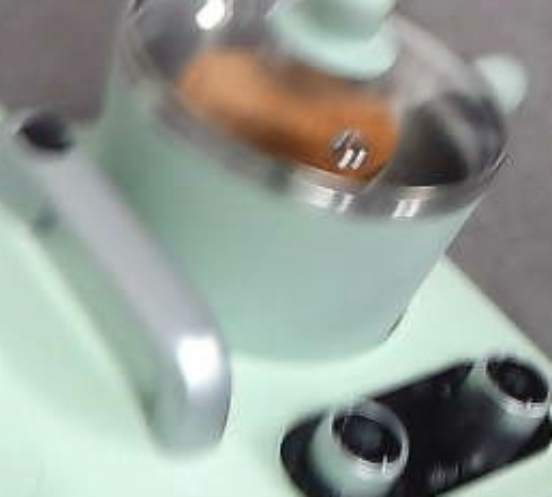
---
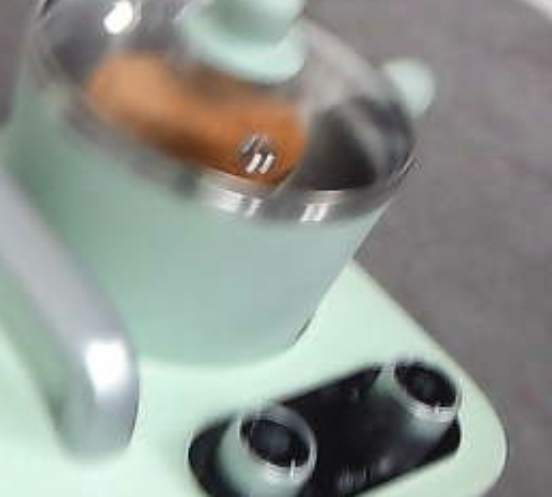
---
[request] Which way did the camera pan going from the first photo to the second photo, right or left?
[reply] right
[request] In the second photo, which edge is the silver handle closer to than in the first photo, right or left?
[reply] left
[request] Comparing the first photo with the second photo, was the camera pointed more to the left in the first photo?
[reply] yes
